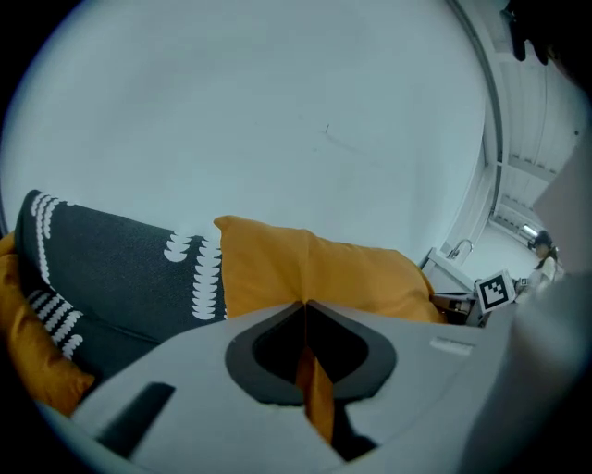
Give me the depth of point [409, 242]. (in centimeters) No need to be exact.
54 cm, roughly.
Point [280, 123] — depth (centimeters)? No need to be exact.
About 22 cm.
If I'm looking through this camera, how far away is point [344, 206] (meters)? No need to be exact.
Roughly 0.35 m.
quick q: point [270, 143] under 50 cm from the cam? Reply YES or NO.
YES
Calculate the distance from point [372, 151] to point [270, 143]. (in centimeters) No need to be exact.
25 cm
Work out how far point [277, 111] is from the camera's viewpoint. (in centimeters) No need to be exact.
About 21 cm from the camera.
